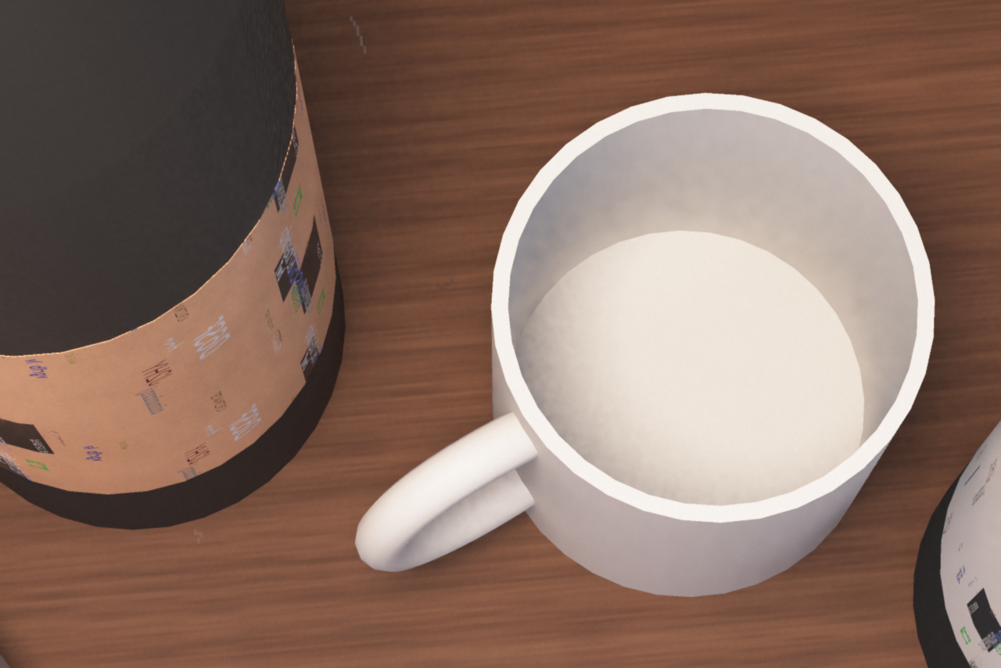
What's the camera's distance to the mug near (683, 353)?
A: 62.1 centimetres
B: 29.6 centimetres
A

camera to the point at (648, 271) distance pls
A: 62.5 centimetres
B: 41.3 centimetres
A

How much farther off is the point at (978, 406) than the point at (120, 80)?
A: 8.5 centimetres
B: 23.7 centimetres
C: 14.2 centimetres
B

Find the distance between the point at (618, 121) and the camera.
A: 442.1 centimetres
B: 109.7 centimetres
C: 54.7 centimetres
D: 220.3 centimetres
C

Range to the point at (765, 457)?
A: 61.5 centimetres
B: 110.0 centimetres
A

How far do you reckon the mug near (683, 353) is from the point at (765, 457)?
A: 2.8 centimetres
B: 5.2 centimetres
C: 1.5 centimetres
A

